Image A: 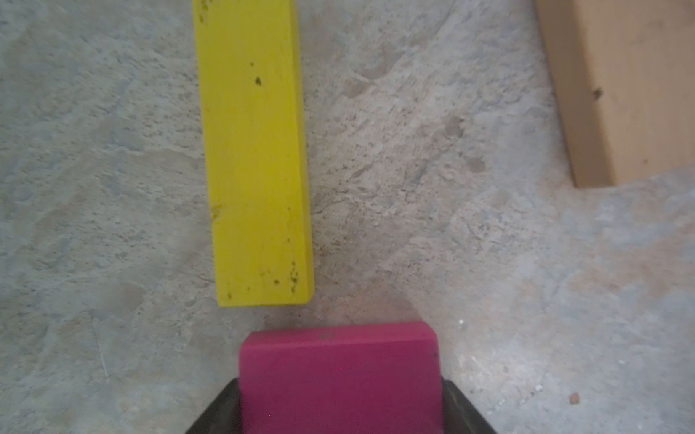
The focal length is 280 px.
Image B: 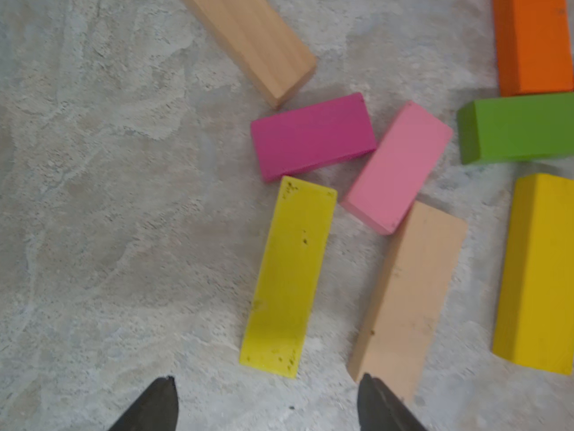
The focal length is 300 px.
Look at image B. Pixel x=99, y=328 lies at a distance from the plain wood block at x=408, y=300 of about 15.2 centimeters.
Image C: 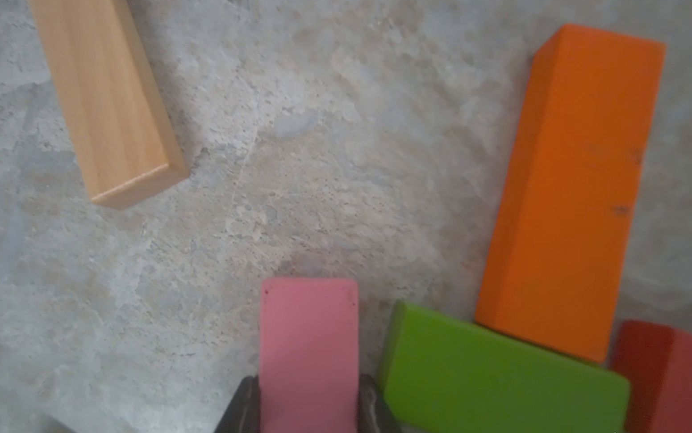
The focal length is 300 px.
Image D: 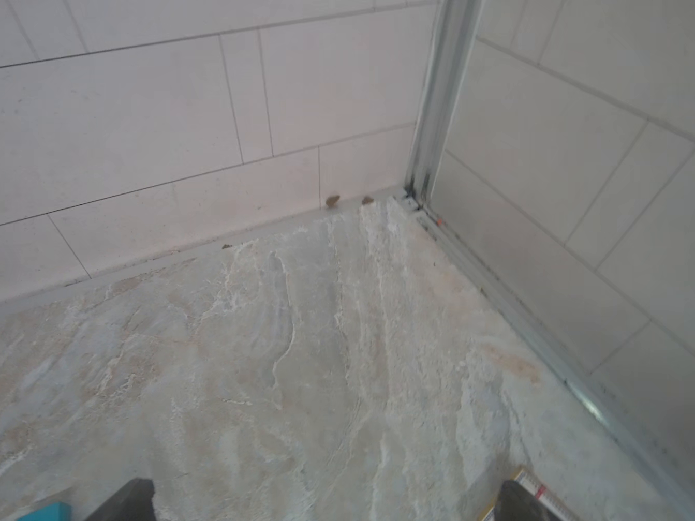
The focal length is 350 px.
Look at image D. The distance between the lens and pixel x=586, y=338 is 34.1 centimeters.
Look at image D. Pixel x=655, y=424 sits 29.9 centimeters from the camera.
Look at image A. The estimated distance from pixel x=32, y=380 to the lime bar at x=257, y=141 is 12.2 centimeters.
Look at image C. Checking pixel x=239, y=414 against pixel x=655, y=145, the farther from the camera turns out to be pixel x=655, y=145.
